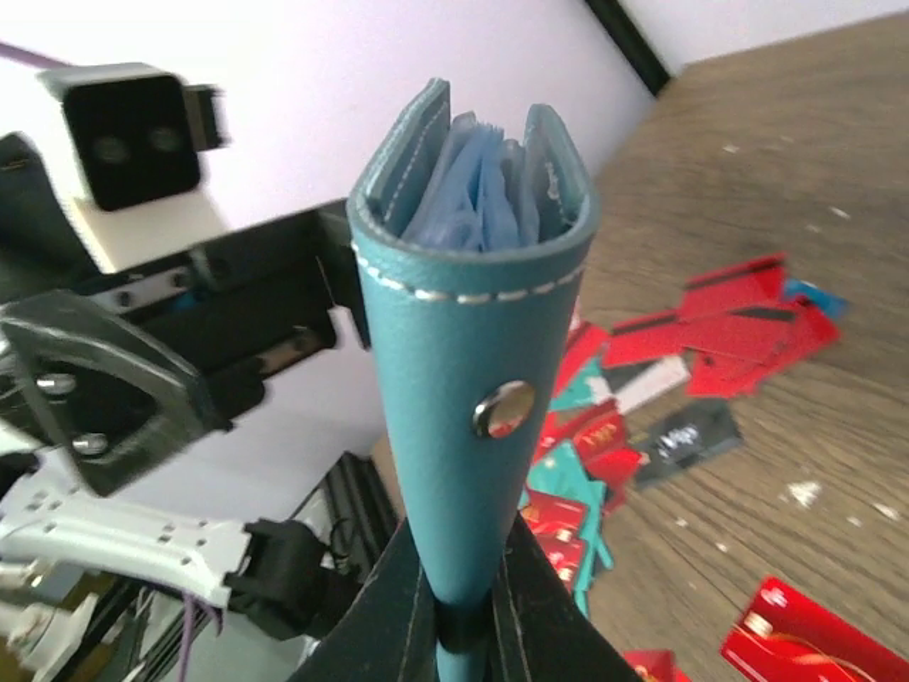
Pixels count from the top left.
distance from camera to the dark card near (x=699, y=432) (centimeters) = 40.6
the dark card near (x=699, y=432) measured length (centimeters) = 7.1
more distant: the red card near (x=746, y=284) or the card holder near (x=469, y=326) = red card
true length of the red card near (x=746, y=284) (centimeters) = 8.2
